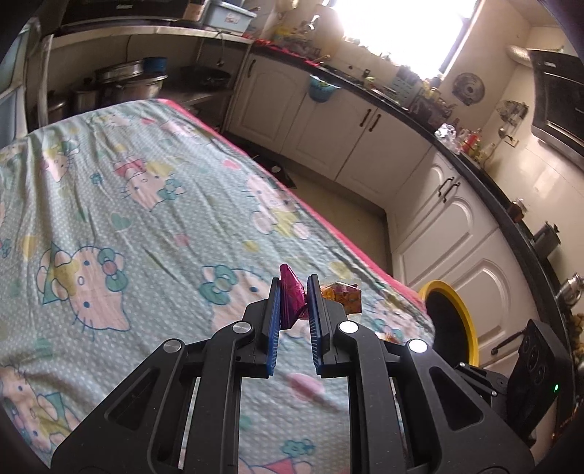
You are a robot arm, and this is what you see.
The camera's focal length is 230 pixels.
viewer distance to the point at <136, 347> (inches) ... 5.3
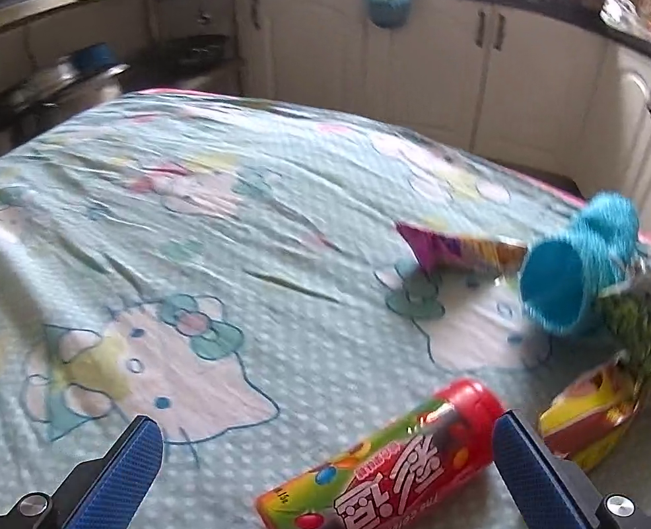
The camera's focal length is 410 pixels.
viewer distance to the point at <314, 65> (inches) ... 52.3
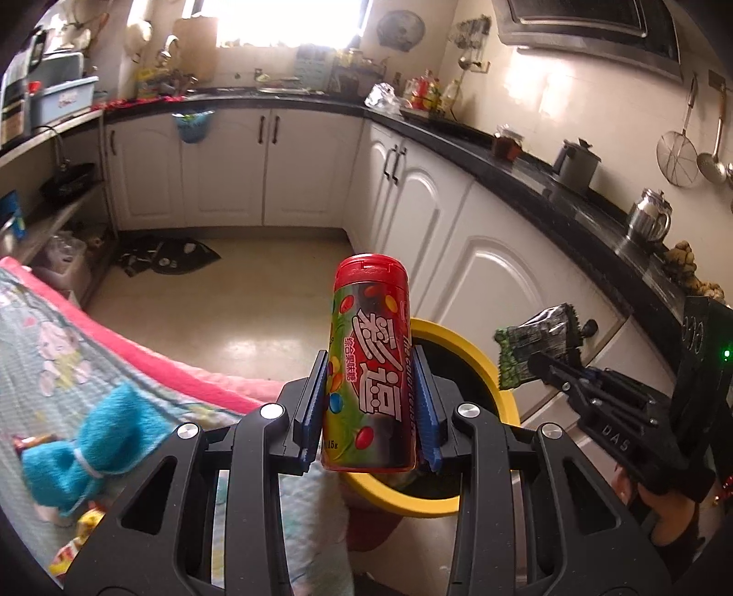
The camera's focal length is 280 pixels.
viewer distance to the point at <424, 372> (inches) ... 3.9
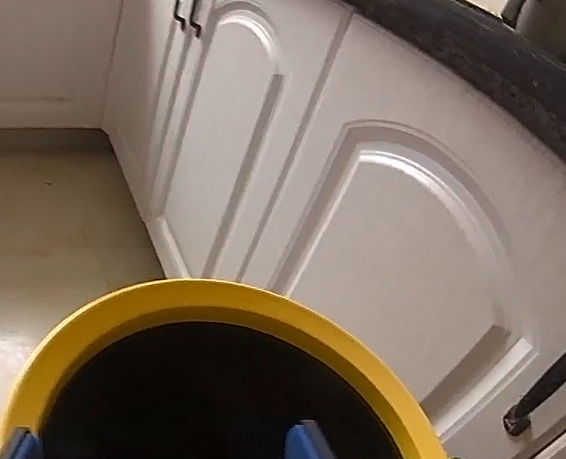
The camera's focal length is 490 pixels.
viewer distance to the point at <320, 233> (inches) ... 20.7
